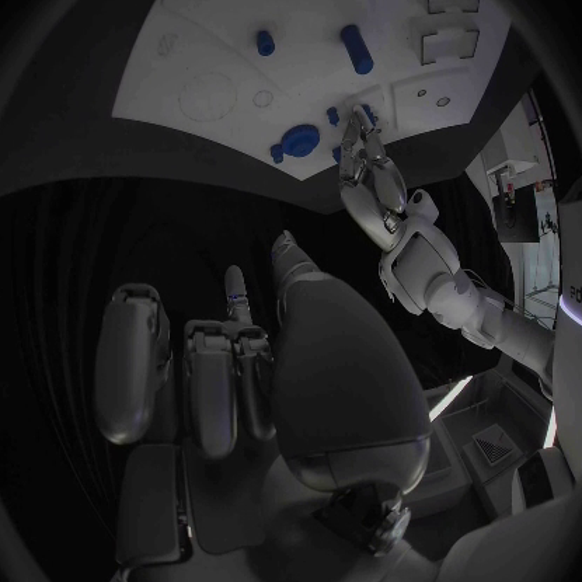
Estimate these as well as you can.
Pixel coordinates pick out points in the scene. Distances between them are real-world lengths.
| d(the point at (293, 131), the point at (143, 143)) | 0.206m |
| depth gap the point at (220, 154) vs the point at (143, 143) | 0.094m |
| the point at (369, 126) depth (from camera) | 0.195m |
